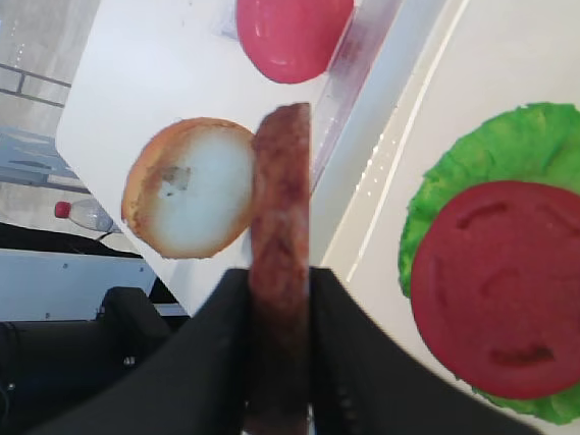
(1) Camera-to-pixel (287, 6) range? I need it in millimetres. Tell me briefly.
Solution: Somewhere near 269 millimetres.
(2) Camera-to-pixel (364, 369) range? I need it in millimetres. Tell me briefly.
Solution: Somewhere near 76 millimetres.
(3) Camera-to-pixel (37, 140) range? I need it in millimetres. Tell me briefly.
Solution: Somewhere near 1217 millimetres.
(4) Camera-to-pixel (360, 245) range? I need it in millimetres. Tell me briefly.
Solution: Somewhere near 289 millimetres.
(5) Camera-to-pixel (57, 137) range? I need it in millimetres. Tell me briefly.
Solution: Somewhere near 649 millimetres.
